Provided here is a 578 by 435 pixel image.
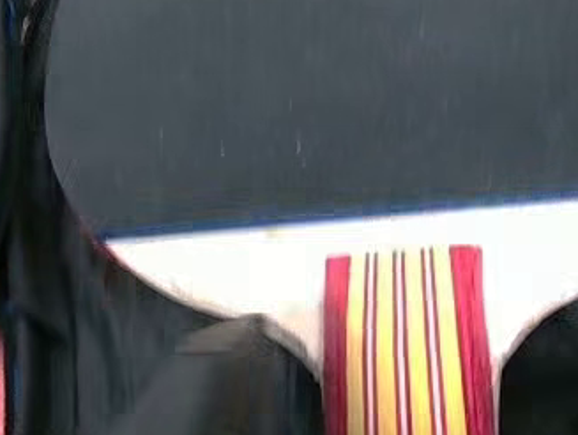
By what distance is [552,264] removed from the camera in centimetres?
11.4

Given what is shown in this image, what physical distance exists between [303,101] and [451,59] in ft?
0.104

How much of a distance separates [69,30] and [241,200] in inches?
2.72

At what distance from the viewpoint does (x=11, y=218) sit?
15.3 cm

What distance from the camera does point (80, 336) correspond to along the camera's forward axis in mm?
138

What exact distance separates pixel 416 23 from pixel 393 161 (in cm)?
3.4

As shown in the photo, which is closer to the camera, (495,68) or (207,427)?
(207,427)

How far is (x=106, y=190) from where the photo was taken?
0.481ft

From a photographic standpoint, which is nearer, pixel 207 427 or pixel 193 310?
pixel 207 427

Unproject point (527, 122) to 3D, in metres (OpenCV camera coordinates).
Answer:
(0.046, -0.018, 0.130)

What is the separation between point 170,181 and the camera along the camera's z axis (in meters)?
0.145

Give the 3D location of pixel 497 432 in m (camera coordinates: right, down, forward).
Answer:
(0.032, 0.033, 0.101)

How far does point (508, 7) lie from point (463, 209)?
0.047 m

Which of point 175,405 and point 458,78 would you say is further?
point 458,78

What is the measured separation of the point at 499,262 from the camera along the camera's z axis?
116 millimetres

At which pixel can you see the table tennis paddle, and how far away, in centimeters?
(416, 43), 14.6 centimeters

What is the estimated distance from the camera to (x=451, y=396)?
103mm

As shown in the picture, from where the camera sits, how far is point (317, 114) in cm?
14.5
